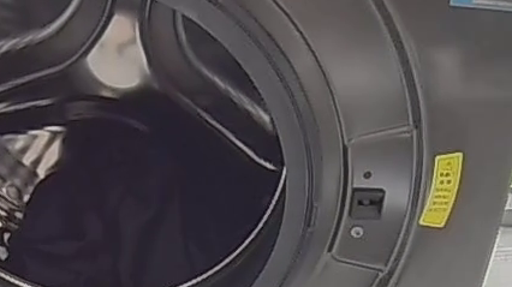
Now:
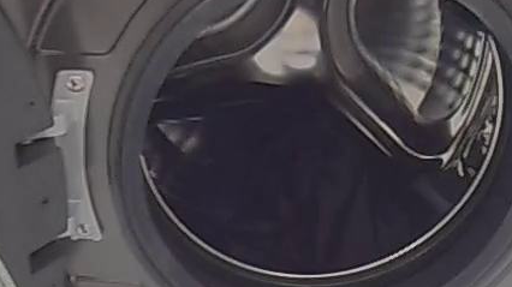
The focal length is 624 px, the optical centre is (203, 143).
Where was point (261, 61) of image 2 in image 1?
[95, 71]
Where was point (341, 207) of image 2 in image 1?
[148, 227]
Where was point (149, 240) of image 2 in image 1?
out of view
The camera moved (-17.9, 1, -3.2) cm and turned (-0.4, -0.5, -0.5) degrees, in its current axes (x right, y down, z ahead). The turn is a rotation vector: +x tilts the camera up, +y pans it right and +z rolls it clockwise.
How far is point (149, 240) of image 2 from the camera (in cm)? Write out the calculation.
In image 1: out of view, so can't triangulate
Depth ≈ 45.8 cm
